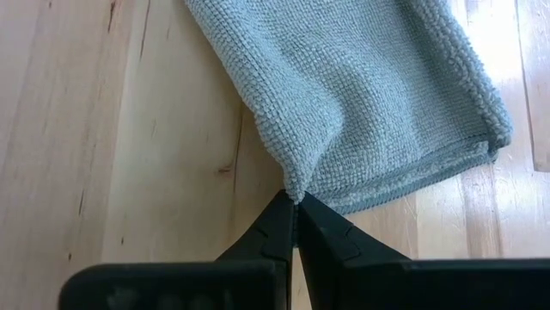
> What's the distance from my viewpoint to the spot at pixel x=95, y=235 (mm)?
94
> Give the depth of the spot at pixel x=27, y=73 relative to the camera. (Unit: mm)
93
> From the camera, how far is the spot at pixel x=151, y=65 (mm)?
107
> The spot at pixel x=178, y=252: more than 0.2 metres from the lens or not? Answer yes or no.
No.
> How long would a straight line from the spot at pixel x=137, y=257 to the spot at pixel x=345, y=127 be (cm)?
9.5
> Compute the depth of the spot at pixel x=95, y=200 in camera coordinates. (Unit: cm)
9.5
